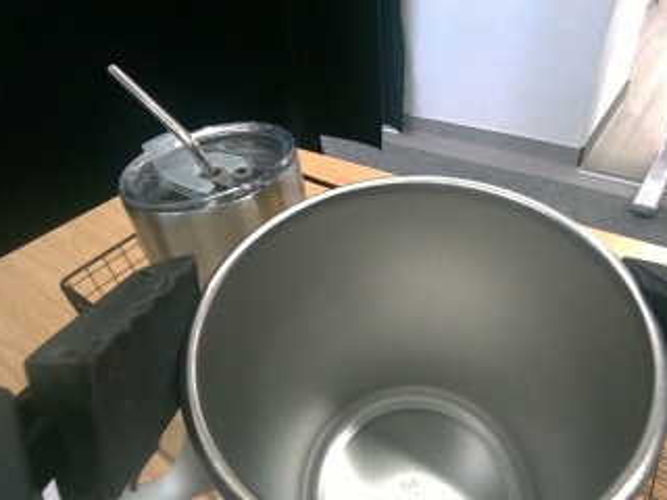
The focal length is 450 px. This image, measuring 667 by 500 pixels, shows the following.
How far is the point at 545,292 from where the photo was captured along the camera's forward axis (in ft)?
0.304

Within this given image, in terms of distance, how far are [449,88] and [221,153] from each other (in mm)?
1829

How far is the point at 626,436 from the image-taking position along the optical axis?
0.071 meters

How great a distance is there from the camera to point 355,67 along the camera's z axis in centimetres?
144.6

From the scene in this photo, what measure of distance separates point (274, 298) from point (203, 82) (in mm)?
1390

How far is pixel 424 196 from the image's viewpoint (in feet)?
0.329

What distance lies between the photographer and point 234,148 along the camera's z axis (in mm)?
240

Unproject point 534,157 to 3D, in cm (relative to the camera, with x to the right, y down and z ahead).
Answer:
(80.8, -37.3, 176.0)

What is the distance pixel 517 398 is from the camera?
100 millimetres

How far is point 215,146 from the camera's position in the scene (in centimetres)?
24.3

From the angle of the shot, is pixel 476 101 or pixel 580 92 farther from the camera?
pixel 476 101

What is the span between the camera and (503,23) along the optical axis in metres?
1.586

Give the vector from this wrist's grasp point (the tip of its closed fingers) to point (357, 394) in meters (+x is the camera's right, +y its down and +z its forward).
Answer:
(-0.011, 0.031, 0.006)

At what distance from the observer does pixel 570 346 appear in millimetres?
89

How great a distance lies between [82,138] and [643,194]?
5.416ft

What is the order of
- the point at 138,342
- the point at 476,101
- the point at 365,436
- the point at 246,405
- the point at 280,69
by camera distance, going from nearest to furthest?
1. the point at 138,342
2. the point at 246,405
3. the point at 365,436
4. the point at 280,69
5. the point at 476,101

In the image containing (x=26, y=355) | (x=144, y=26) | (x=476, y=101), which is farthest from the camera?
(x=476, y=101)

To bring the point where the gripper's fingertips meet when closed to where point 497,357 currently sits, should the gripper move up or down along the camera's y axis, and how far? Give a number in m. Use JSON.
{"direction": "down", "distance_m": 0.019}

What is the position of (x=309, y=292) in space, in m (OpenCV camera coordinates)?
(-0.005, 0.010, 0.104)

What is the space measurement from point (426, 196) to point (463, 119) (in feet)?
6.437

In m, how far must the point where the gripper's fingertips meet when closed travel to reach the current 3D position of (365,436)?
0.041

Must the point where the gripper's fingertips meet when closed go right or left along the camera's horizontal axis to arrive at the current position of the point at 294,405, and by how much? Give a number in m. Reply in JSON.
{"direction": "left", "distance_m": 0.026}

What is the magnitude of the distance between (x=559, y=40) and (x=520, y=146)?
415mm

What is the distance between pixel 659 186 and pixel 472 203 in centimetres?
172.8

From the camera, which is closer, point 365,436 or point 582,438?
point 582,438

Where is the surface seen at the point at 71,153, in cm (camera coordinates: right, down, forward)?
(-61.9, -23.1, 111.8)
